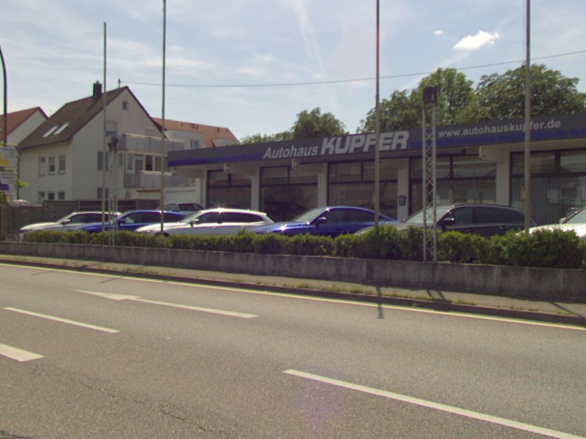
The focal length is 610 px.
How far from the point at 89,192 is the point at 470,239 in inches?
1633

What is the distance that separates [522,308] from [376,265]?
342 cm

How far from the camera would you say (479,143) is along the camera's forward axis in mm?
20426

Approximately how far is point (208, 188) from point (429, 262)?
73.1 feet

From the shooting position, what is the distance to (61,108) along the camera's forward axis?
56811 millimetres

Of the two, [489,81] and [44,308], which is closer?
[44,308]

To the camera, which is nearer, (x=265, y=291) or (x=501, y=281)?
(x=501, y=281)

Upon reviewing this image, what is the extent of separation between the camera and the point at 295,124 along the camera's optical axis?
59426mm

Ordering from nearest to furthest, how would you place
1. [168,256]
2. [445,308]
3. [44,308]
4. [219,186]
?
1. [445,308]
2. [44,308]
3. [168,256]
4. [219,186]

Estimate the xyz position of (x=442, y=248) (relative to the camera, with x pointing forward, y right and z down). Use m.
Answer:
(10.88, 2.62, 0.50)

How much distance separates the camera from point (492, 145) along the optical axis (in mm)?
20563

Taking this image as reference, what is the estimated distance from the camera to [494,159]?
21406 mm

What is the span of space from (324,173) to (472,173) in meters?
6.21

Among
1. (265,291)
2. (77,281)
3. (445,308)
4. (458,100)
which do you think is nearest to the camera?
(445,308)

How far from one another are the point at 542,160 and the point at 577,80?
85.0 feet

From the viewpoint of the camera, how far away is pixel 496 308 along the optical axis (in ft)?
27.8

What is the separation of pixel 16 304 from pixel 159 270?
498cm

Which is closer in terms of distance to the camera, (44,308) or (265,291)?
(44,308)

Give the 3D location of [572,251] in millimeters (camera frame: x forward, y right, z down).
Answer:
(9530, 4273, 476)

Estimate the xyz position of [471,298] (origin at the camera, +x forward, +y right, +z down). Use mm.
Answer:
(9339, 2681, 1162)

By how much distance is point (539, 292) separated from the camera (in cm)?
948

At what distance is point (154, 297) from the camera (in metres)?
10.7

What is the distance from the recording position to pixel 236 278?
1265 cm
